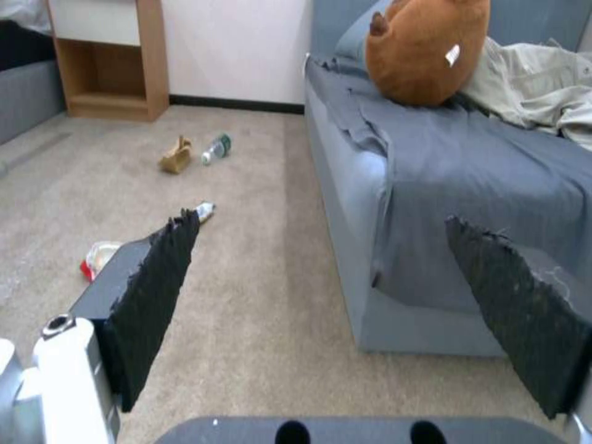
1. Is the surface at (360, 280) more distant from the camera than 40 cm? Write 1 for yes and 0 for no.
1
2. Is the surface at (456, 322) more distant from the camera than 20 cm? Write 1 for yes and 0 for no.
1
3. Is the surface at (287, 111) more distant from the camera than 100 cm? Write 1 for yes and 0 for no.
1
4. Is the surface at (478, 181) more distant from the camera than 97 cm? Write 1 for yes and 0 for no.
0
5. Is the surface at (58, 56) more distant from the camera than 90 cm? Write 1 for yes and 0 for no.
1
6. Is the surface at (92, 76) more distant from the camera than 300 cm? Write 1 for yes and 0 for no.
0
